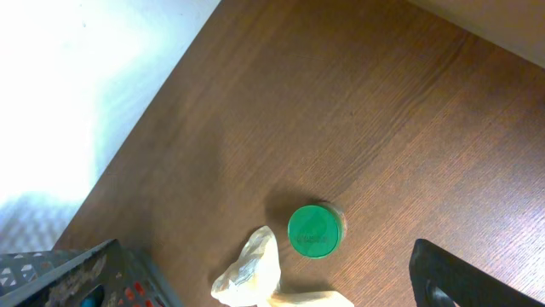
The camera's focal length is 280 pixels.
Along the camera's viewing axis, the point at 169,215 is 54 cm out.
Seen from the camera, of the point at 216,241 and the point at 75,243 the further one is the point at 75,243.
Measured in 3D, the distance from the point at 409,231 to the point at 216,241 is 31 cm.
Seen from the camera, the point at 335,241 lies at a depth of 33 cm.
